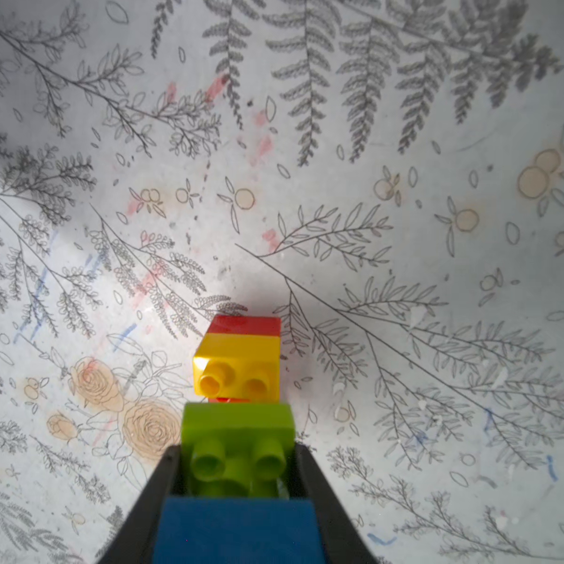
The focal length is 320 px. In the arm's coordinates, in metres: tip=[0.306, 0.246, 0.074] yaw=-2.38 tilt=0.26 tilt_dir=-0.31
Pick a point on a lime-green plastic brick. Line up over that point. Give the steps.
Lime-green plastic brick: at (235, 430)
Going straight down, the gripper lands at: (238, 461)
Offset right in the picture ≈ 0.000 m
Offset up in the picture ≈ 0.014 m
Picture right, in the arm's axes = (cos(yaw), sin(yaw)) = (cos(-2.38), sin(-2.38)) = (-0.724, -0.690)
Picture up, in the arm's axes = (-sin(yaw), cos(yaw)) = (0.690, -0.724)
Move = offset right × picture right + offset up × picture up = 0.000 × (-0.724, -0.690) + 0.014 × (0.690, -0.724) = (0.010, -0.010) m
Goal = tip + move = (0.306, 0.246) + (0.010, -0.010) = (0.316, 0.236) m
Length of the move = √(0.010² + (-0.010)²) = 0.014 m
Lined up to begin with (within 0.02 m)? 0.014 < 0.02, so yes
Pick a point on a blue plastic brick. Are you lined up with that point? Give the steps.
Blue plastic brick: at (235, 529)
Going straight down, the gripper lands at: (238, 461)
Offset right in the picture ≈ 0.003 m
Offset up in the picture ≈ 0.011 m (measured parallel to the ground, though from here the point appears below the landing spot)
Picture right, in the arm's axes = (cos(yaw), sin(yaw)) = (cos(-2.38), sin(-2.38)) = (-0.724, -0.690)
Picture up, in the arm's axes = (-sin(yaw), cos(yaw)) = (0.690, -0.724)
Move = offset right × picture right + offset up × picture up = 0.003 × (-0.724, -0.690) + 0.011 × (0.690, -0.724) = (0.005, -0.010) m
Goal = tip + move = (0.306, 0.246) + (0.005, -0.010) = (0.311, 0.236) m
Length of the move = √(0.005² + (-0.010)²) = 0.011 m
Lined up (within 0.02 m)? 0.011 < 0.02, so yes
